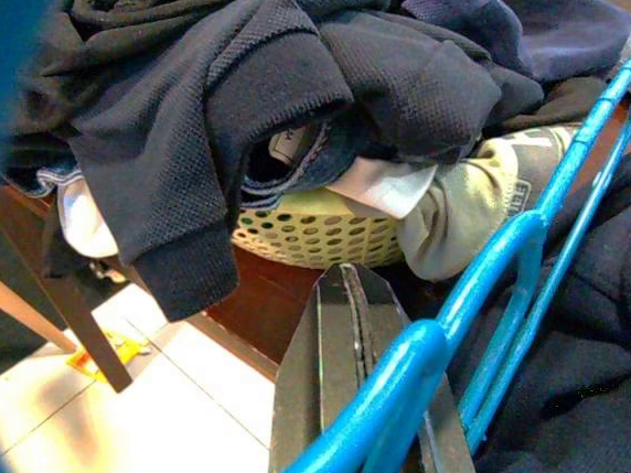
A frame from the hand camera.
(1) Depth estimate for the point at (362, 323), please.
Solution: About 3.1 in.
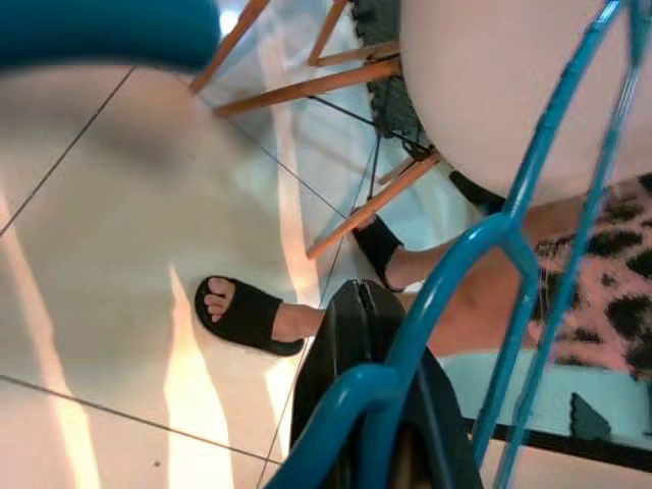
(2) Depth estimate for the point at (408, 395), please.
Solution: About 2.6 in.
